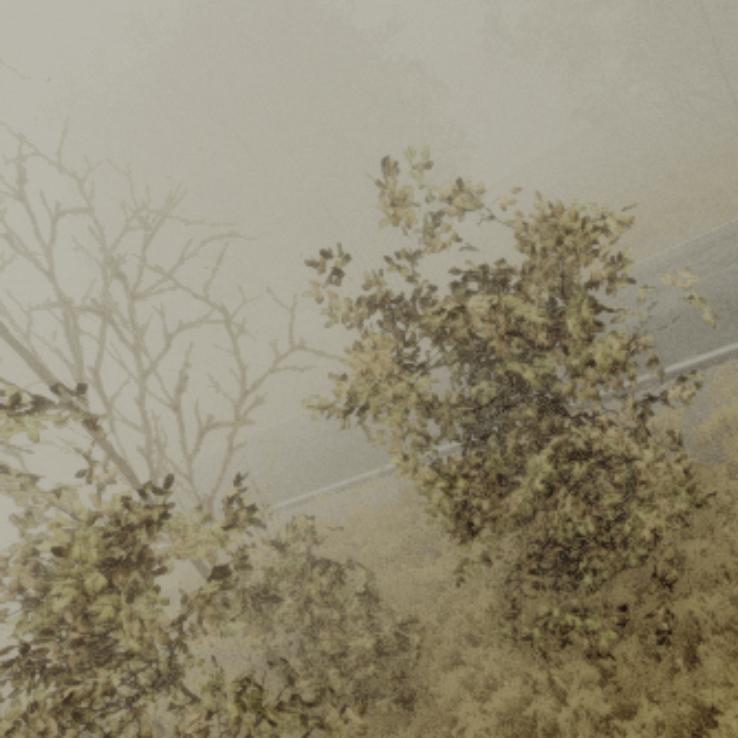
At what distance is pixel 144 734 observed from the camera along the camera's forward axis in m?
4.80

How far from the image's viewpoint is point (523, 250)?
20.3ft

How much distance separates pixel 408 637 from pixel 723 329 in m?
8.14

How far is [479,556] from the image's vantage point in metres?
7.75

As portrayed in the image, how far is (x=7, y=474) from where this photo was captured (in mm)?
5348

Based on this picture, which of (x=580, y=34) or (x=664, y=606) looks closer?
(x=664, y=606)

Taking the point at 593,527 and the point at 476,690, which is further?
the point at 476,690

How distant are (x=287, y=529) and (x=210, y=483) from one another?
53.0 ft

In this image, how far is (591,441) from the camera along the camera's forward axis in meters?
7.33

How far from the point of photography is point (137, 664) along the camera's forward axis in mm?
5570

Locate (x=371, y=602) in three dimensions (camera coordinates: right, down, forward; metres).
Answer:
(0.04, 3.09, 8.94)

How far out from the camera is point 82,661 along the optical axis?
15.9 feet

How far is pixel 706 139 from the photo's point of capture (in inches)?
1097

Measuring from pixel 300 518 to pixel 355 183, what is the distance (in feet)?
94.7

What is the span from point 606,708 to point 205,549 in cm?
436

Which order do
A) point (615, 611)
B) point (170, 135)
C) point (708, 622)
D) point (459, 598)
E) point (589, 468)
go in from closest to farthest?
point (615, 611) → point (589, 468) → point (708, 622) → point (459, 598) → point (170, 135)

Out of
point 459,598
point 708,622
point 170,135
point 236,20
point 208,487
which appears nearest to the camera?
point 708,622

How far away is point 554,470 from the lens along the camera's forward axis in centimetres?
608

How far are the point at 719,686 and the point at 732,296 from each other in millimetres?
9320

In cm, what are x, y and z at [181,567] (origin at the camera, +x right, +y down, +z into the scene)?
(-507, 549, 1909)

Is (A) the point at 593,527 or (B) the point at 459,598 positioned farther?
(B) the point at 459,598

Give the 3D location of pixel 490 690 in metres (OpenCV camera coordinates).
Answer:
(1.52, 4.03, 8.26)
